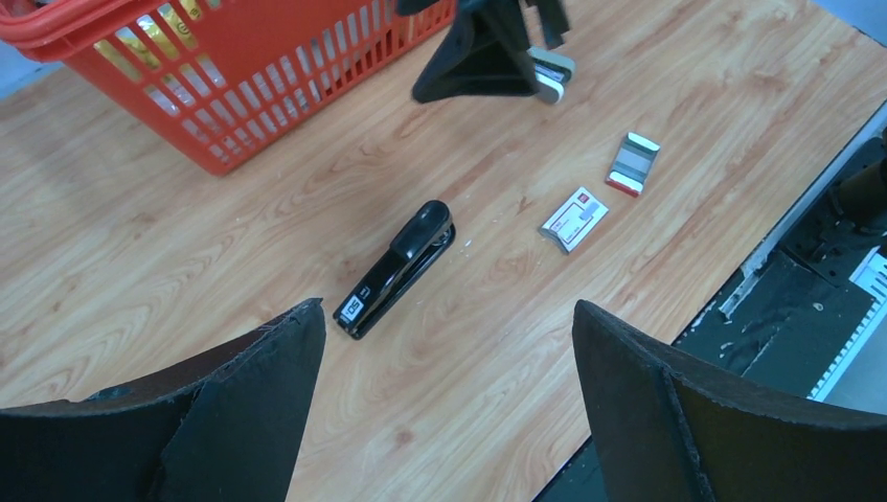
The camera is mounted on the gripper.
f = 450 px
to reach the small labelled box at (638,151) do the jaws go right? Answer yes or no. yes
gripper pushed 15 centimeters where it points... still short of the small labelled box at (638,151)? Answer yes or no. yes
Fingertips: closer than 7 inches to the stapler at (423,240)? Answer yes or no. no
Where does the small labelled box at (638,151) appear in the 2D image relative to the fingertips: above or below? above
